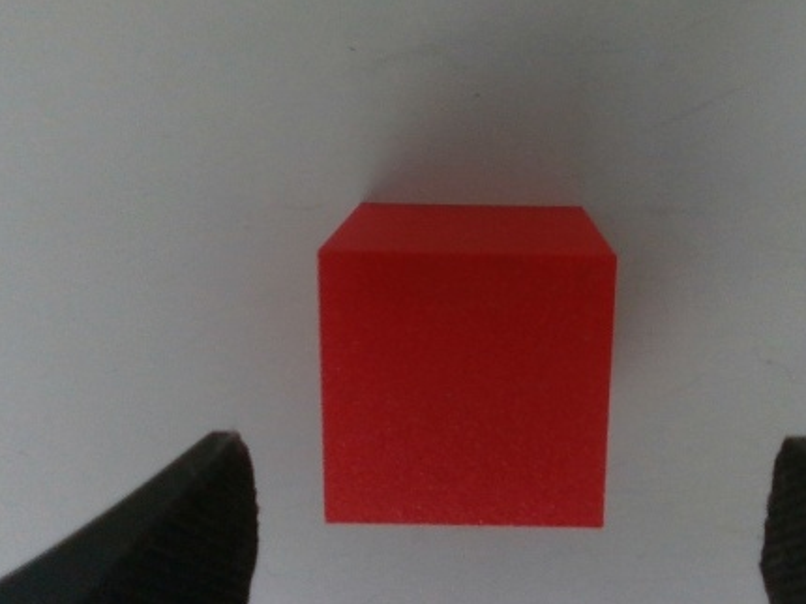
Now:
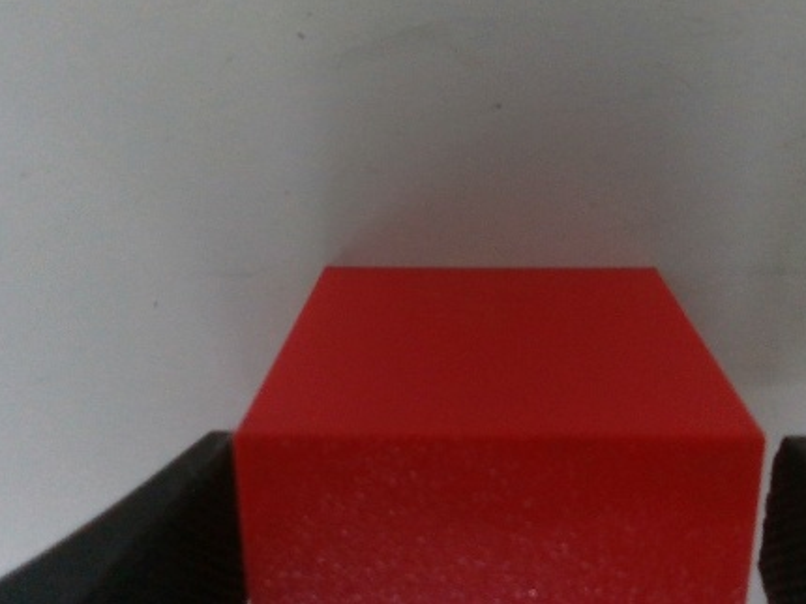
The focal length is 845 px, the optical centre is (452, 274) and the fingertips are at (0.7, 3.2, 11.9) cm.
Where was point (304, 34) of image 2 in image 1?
[354, 48]
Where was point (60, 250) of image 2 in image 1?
[186, 189]
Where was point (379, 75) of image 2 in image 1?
[401, 75]
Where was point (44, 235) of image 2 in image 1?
[175, 179]
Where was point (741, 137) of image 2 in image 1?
[634, 118]
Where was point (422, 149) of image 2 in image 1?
[428, 124]
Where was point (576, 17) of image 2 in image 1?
[526, 38]
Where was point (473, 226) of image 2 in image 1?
[461, 176]
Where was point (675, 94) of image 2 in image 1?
[591, 89]
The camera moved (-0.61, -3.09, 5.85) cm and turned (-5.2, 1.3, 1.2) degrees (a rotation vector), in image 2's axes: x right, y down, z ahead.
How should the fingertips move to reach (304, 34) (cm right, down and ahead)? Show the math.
In image 1: (354, 48)
Lens distortion: small
Corrected for the turn = (354, 48) rotated by (5.2, -1.3, -1.2) degrees = (326, -35)
Disparity in y = -35 − 34 = -69 px
Pixels from centre = -35 − 274 = -309 px
Depth = (focal length × move down − pixels from centre × move ahead) ÷ disparity = (845 × (-3.09) − (-309) × 5.85) ÷ (-69) = (-2611.05 − (-1807.65)) ÷ (-69) = -803.4 ÷ (-69) = 11.6 cm
Right of the camera = (x − centre x) × depth ÷ focal length = (304 − 452) × 11.6 ÷ 845 = -2.0 cm
Down from the camera = (y − centre y) × depth ÷ focal length = (34 − 274) × 11.6 ÷ 845 = -3.3 cm
From the fingertips = (right, down, depth) − fingertips = (-2.0, -3.3, 11.6) − (0.7, 3.2, 11.9) = (-2.7, -6.5, -0.3) cm
If I closed now, would that point be between the fingertips? no
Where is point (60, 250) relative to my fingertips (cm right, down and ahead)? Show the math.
In image 1: (186, 189)
Lens distortion: small
Corrected for the turn = (186, 189) rotated by (5.2, -1.3, -1.2) degrees = (159, 116)
Disparity in y = 116 − 250 = -134 px
Pixels from centre = 116 − 274 = -158 px
Depth = (focal length × move down − pixels from centre × move ahead) ÷ disparity = (845 × (-3.09) − (-158) × 5.85) ÷ (-134) = (-2611.05 − (-924.3)) ÷ (-134) = -1686.75 ÷ (-134) = 12.6 cm
Right of the camera = (x − centre x) × depth ÷ focal length = (60 − 452) × 12.6 ÷ 845 = -5.8 cm
Down from the camera = (y − centre y) × depth ÷ focal length = (250 − 274) × 12.6 ÷ 845 = -0.4 cm
From the fingertips = (right, down, depth) − fingertips = (-5.8, -0.4, 12.6) − (0.7, 3.2, 11.9) = (-6.5, -3.6, 0.7) cm
If I closed now, would that point be between the fingertips? no
